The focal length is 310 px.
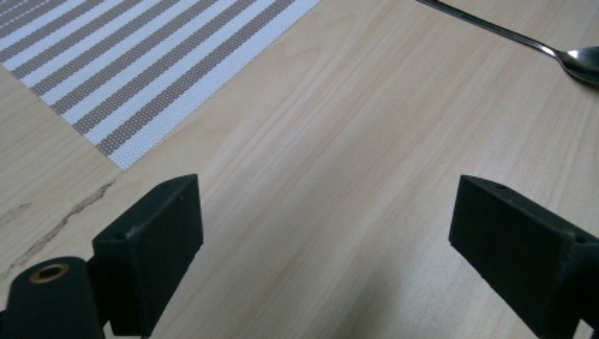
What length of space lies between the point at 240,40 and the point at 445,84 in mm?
132

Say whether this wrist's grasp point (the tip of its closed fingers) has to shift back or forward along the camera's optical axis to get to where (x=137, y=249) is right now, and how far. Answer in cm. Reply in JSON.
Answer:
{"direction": "back", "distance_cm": 5.0}

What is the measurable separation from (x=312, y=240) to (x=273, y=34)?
0.140 metres

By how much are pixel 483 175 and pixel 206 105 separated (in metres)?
0.155

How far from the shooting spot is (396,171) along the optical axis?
0.516 feet

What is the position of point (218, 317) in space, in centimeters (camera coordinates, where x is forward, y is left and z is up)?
(12.8, 3.4, -6.2)

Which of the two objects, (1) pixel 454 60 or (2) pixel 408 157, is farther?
(1) pixel 454 60

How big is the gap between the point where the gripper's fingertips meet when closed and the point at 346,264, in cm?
4.4

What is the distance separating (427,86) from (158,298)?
17.4 cm

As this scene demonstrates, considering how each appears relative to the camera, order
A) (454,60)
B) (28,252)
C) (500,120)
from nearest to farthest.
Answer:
(28,252)
(500,120)
(454,60)

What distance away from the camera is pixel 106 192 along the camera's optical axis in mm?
155

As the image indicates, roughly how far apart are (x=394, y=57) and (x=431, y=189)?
91mm

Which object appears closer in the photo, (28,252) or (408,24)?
(28,252)

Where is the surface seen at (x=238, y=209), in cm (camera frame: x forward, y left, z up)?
(14.9, 3.0, -1.9)

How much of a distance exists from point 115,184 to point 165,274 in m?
0.104

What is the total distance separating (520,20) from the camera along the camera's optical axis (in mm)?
206

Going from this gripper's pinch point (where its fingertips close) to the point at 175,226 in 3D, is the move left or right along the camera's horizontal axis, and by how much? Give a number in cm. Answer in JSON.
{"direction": "left", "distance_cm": 4.2}

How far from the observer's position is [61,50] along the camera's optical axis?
0.202m

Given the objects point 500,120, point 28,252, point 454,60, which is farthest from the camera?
point 454,60

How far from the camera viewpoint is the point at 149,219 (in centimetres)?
6.8

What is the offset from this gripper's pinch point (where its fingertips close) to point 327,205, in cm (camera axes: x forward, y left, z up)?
(3.6, -0.4, -1.0)

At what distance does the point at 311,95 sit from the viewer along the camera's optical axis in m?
0.181

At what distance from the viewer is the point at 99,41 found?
205 millimetres

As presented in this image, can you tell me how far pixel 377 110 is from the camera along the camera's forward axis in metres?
0.174

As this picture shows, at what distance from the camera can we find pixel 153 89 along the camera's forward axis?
184 mm

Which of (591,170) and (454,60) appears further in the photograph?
(454,60)

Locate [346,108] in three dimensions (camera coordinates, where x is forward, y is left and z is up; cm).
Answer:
(17.6, -2.7, 3.5)
